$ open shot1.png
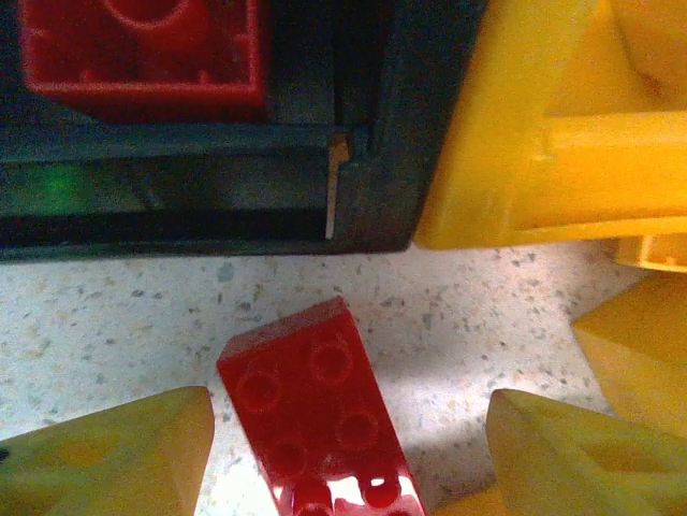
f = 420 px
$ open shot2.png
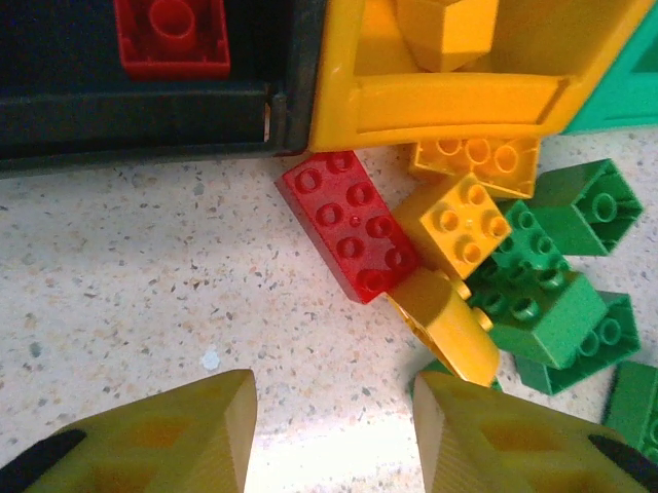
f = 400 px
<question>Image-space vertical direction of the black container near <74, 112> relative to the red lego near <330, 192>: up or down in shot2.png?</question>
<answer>up</answer>
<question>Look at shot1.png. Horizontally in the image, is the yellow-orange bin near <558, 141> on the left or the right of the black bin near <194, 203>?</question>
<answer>right</answer>
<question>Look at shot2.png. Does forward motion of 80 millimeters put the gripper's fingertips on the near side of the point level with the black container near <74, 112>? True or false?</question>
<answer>false</answer>
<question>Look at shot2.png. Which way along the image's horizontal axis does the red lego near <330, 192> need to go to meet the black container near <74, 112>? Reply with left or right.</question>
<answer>left</answer>
